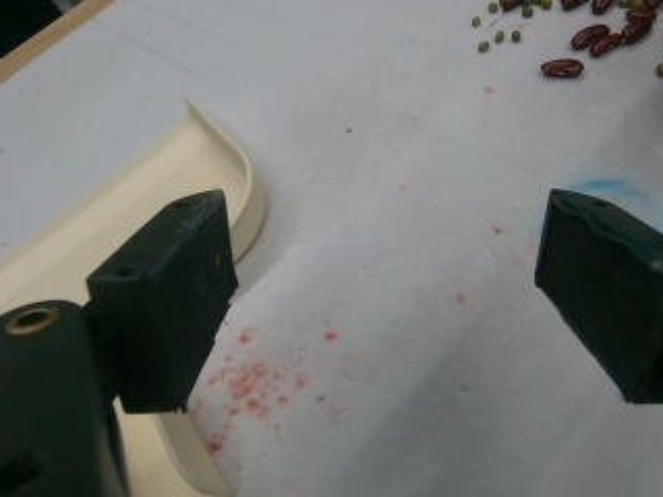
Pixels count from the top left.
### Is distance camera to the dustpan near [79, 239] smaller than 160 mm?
no

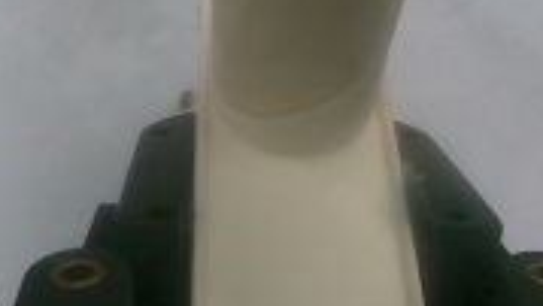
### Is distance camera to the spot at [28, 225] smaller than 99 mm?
no

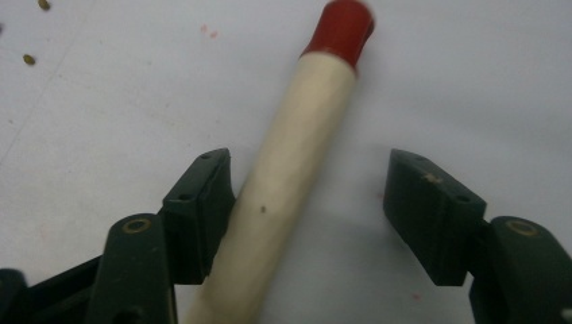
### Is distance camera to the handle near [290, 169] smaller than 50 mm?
no

